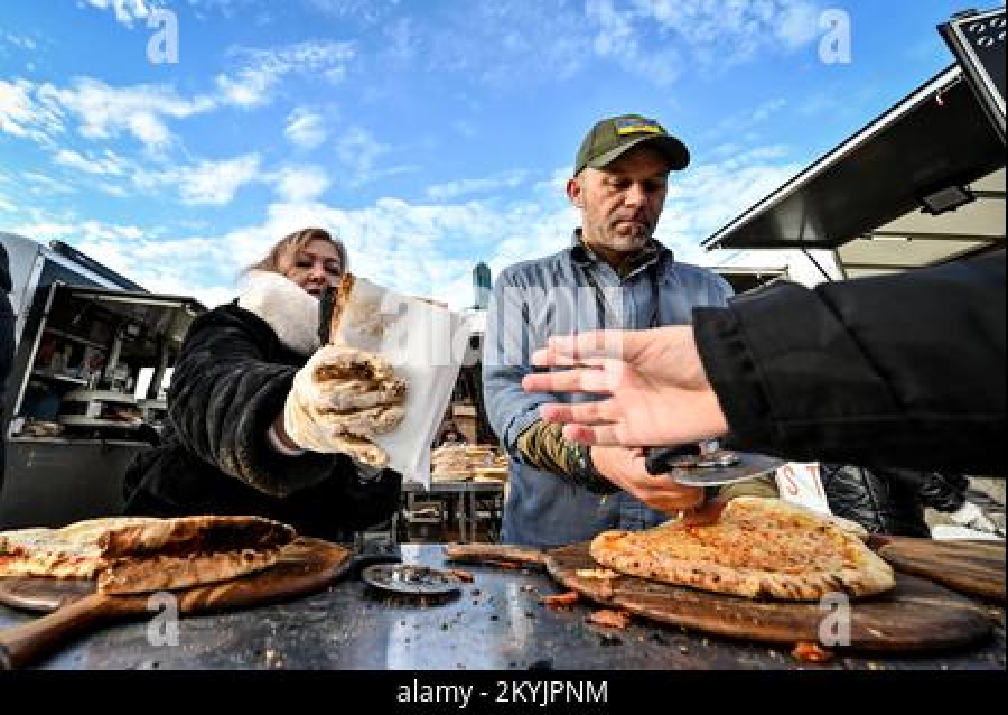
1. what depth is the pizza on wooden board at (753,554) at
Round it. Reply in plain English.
Roughly 63 cm from the viewpoint.
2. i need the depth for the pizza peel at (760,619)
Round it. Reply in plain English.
It's roughly 48 cm from the lens.
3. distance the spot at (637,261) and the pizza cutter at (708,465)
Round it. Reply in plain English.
Roughly 49 cm in a straight line.
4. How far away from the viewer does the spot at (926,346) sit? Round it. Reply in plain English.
The camera is 30 cm from the spot at (926,346).
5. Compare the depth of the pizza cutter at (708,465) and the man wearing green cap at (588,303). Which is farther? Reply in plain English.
the man wearing green cap
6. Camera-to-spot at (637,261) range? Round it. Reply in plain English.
Roughly 98 cm from the viewpoint.
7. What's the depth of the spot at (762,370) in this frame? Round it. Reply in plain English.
About 34 cm.
